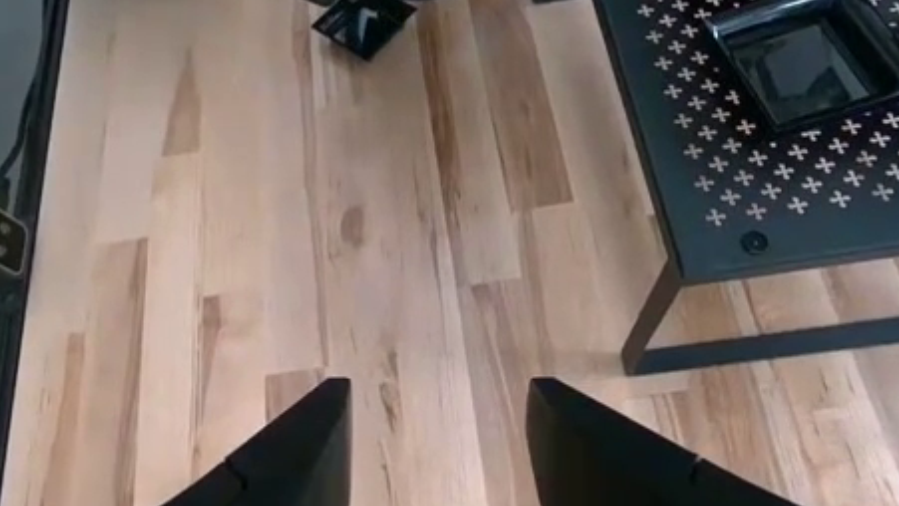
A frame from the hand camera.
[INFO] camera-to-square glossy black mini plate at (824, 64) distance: 27 centimeters
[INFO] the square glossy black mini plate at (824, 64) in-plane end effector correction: 17 centimeters right, 5 centimeters up
